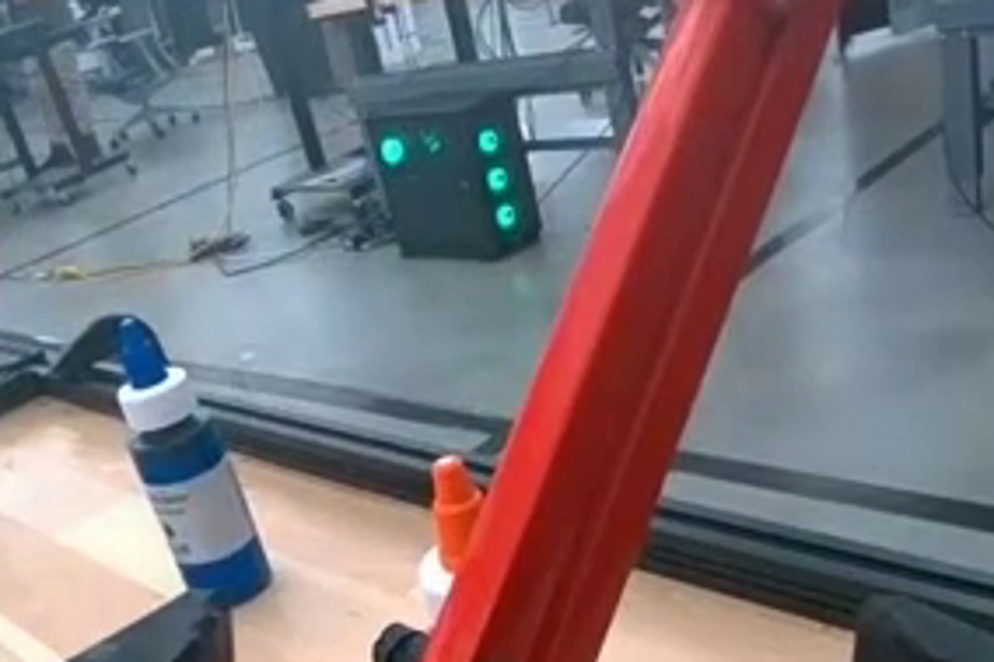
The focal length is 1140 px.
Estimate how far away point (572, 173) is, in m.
3.65
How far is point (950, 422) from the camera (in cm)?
212.4
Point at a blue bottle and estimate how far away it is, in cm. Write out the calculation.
Pixel: (176, 446)
Opposite edges: (123, 324), (241, 601)
Span in the image = sqrt((241 - 123)^2 + (601 - 324)^2) = 301 px
True span: about 11.8 cm
Distance = focal length * true span / span in the image = 1140 * 11.8 / 301 = 44.7 cm
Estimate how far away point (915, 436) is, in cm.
210.6
